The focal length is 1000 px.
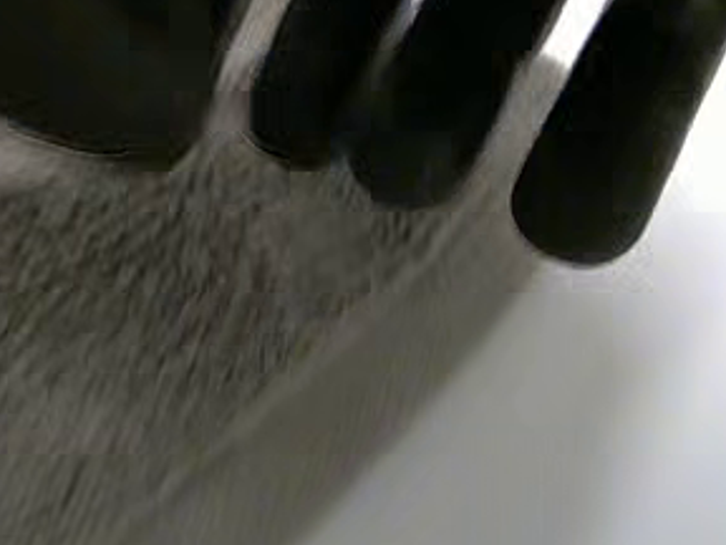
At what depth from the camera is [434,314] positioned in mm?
166

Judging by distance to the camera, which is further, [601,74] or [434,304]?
[434,304]

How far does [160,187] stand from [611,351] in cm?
8.3

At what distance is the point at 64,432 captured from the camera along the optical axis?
131 mm

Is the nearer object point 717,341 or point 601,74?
point 601,74

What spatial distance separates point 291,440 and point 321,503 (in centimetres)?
1.0

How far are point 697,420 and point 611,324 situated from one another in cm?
2.2

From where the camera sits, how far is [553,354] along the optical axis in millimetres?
170

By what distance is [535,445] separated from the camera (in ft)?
0.51

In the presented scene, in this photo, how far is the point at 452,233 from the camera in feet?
0.59

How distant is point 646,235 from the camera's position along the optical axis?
0.21 meters

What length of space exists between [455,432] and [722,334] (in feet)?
0.22

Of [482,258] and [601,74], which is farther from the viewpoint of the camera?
[482,258]

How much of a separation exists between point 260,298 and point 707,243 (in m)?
0.10

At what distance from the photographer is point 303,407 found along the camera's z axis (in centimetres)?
14.7

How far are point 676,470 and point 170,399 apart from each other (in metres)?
0.08

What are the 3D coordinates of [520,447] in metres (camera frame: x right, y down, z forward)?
(0.024, 0.027, 0.155)

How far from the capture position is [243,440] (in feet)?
0.46

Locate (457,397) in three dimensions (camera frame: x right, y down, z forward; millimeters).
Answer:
(14, 19, 157)

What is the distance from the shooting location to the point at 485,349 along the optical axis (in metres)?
0.17

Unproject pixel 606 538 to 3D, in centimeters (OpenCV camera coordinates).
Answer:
(3.5, 3.9, 14.9)
